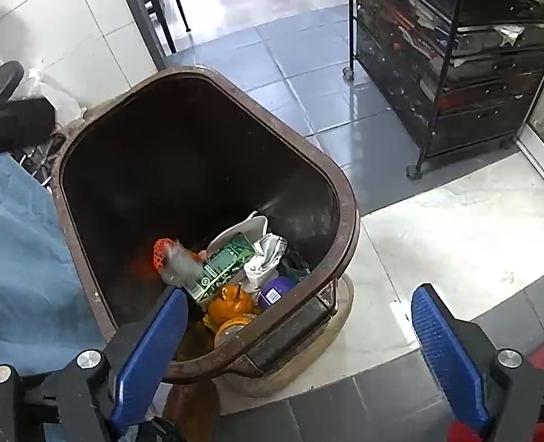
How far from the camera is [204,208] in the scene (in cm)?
53.8

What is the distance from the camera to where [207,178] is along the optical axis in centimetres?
48.4

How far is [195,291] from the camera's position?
1.506ft

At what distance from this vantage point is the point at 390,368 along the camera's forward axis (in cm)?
62.4

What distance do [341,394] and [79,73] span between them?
138.3 centimetres

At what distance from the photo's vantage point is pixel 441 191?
0.792 meters

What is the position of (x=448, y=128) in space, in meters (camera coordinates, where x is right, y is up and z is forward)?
(0.406, 0.212, 0.697)

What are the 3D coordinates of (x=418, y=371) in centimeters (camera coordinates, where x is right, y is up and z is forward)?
(29.2, -31.2, 60.7)

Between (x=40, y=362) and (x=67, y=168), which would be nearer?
(x=40, y=362)

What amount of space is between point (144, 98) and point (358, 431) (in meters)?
0.677

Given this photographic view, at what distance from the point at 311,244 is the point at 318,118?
26.79 inches

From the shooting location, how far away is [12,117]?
88 mm

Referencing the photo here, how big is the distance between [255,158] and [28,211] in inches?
13.75

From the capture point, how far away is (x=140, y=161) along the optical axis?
0.405m

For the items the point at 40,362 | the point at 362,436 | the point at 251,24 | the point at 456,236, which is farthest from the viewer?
the point at 251,24

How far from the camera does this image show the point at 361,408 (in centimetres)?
59.7

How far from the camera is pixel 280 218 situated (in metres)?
0.449

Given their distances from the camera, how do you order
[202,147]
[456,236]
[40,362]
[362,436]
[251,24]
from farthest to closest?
[251,24] > [456,236] > [362,436] > [202,147] > [40,362]

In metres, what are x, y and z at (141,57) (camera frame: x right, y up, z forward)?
(-0.526, 0.629, 1.162)

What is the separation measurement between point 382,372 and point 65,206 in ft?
2.060

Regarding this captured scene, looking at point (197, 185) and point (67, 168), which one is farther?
point (197, 185)

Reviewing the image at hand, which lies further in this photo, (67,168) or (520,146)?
(520,146)

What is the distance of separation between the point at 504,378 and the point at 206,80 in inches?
13.91
